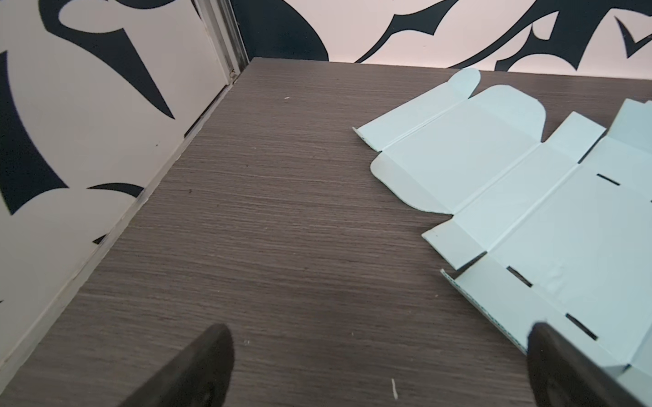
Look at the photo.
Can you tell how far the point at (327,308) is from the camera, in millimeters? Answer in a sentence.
The point at (327,308) sits 229 millimeters from the camera.
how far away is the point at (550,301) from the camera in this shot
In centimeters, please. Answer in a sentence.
The distance between the lens and the point at (550,301) is 19.9 centimeters.
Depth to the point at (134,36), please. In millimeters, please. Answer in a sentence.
The point at (134,36) appears at a camera distance of 369 millimeters.
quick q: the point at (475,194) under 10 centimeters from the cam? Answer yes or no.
No.
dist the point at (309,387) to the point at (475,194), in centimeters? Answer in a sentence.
The point at (309,387) and the point at (475,194) sit about 19.2 centimeters from each other.
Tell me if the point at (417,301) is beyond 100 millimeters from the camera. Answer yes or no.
Yes.
